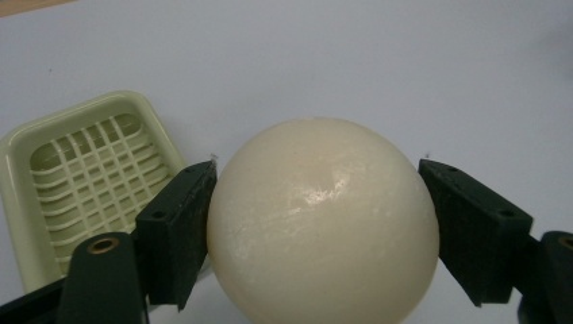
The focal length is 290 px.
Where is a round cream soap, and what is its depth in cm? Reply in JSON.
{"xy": [323, 239], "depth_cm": 6.9}
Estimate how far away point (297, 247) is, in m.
0.069
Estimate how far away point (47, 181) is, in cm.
17.1
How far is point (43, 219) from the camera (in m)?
0.154
